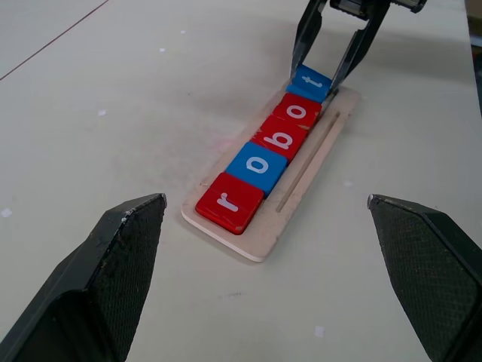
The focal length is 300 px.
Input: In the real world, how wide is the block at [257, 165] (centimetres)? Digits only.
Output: 3.2
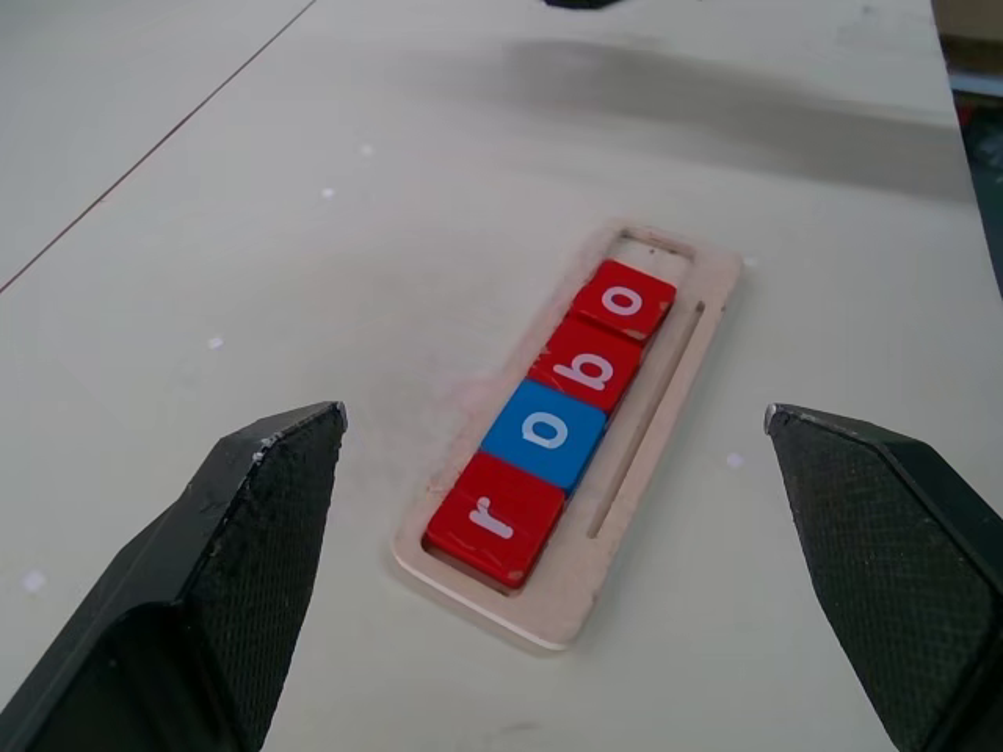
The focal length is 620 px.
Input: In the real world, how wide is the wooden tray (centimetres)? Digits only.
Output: 5.8
